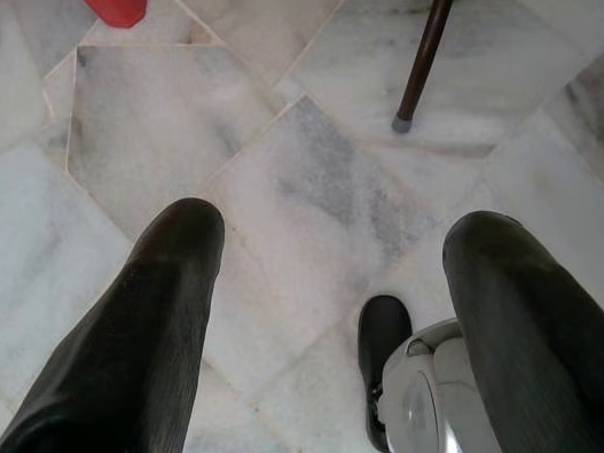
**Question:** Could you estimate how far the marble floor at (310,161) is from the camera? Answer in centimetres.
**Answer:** 66.8 cm

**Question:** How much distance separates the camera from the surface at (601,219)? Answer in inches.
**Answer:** 24.8 in

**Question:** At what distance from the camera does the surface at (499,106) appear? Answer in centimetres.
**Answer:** 65.4 cm

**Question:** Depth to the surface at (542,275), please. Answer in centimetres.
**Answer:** 7.5 cm

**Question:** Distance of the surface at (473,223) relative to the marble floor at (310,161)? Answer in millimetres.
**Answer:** 577 mm

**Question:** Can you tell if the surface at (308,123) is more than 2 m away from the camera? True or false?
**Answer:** false

